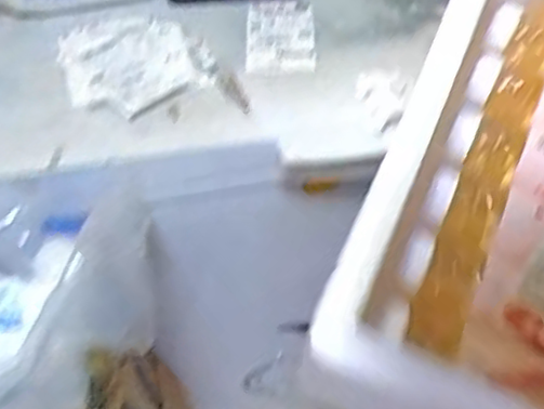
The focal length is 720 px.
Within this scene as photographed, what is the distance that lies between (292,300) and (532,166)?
0.48m

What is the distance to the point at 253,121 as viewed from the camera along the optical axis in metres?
0.72

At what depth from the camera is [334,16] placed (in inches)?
32.68

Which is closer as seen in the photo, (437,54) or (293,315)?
(437,54)

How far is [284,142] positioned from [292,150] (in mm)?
14

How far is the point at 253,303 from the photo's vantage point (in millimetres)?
901

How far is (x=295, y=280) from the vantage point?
0.89 metres

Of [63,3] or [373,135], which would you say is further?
[63,3]

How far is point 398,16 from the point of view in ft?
2.73

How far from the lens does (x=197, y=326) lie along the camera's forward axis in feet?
3.05

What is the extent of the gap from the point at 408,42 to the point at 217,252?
31.8cm

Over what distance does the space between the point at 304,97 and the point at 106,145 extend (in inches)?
7.82

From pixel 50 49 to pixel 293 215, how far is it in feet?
1.04

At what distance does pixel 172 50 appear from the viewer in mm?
777

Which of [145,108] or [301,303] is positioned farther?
[301,303]

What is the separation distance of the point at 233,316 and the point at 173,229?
184 millimetres

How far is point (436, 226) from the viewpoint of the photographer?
463 millimetres

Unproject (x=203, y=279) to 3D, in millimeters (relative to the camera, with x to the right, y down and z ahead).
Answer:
(-78, 86, 858)

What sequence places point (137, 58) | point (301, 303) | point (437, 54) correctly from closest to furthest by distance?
point (437, 54)
point (137, 58)
point (301, 303)

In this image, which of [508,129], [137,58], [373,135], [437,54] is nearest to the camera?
[437,54]

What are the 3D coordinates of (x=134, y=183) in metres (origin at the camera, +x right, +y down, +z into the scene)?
(-0.128, -0.021, 0.696)

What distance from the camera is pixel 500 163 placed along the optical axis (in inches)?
19.35

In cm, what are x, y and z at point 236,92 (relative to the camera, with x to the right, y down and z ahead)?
(-3.6, -11.6, 74.7)
